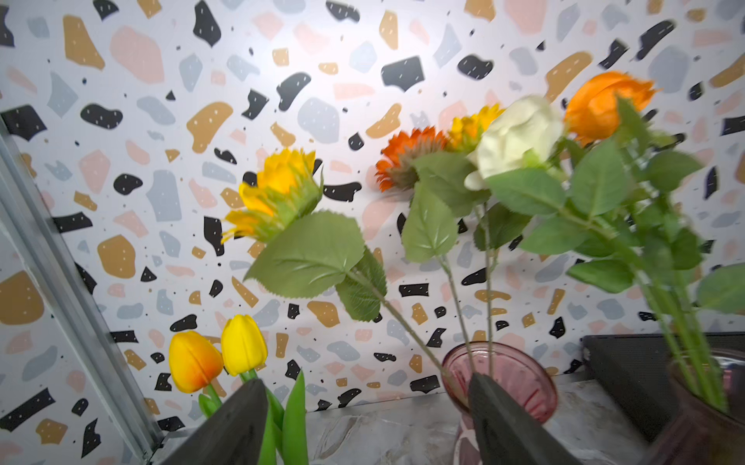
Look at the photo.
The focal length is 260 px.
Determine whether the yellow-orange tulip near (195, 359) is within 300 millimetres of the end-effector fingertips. yes
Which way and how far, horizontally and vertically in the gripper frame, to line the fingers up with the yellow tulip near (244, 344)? 96 millimetres left, 70 millimetres down
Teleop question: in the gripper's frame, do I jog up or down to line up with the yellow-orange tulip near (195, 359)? down
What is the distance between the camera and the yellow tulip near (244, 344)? about 203 millimetres
